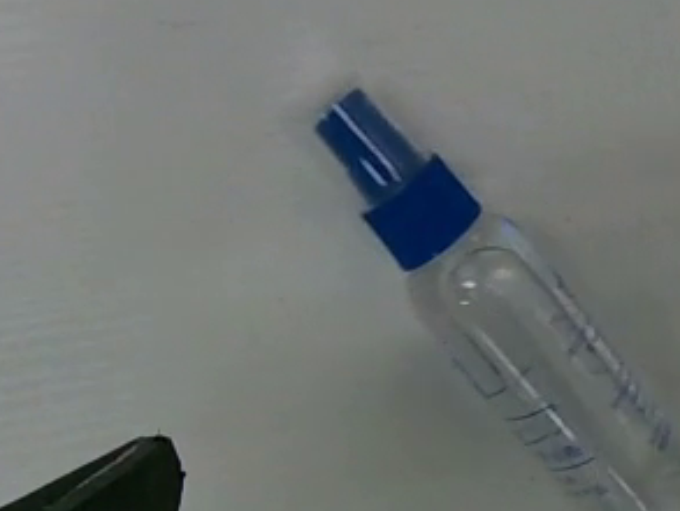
please estimate depth for the surface at (671, 495)

8.5 inches

What's the as-the-crow-flies distance from the surface at (548, 31) to the surface at (530, 289)?

2.6 inches

Let me know the depth of the surface at (277, 356).

8.9 inches

Determine whether the surface at (156, 507) is positioned at a distance of less than 11 inches from the camera.

yes

Find the depth of the surface at (616, 154).

9.1 inches

